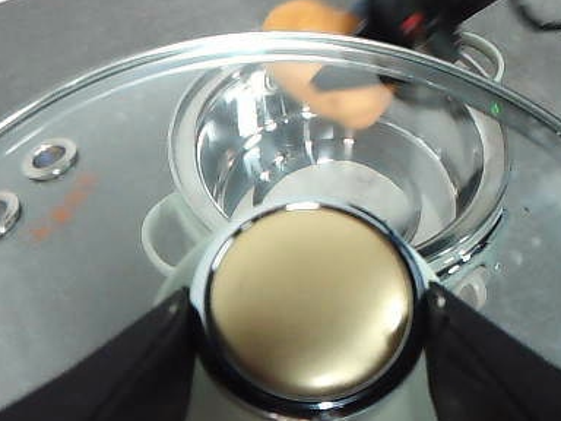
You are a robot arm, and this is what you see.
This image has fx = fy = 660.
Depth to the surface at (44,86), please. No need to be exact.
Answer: roughly 69 cm
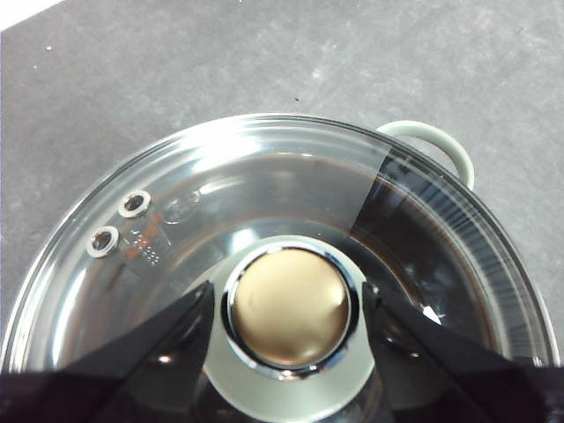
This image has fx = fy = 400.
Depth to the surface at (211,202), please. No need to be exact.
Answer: roughly 23 cm
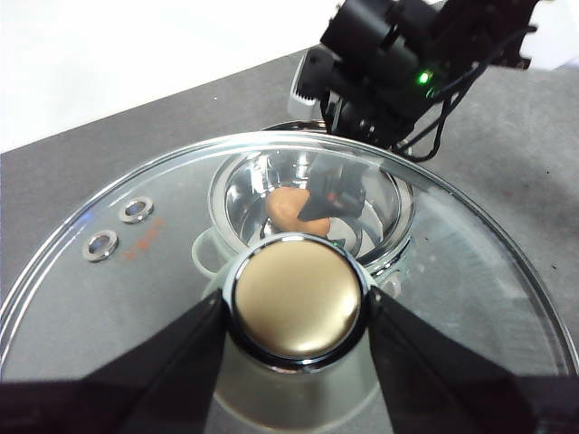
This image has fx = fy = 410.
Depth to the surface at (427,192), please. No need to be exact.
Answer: roughly 22 cm
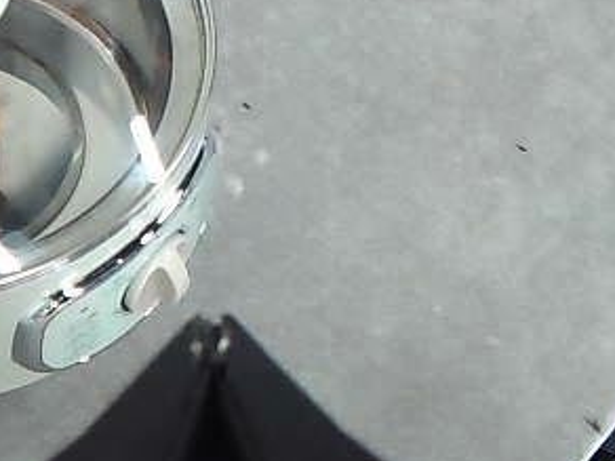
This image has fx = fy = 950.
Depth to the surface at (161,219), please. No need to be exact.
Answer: roughly 38 cm
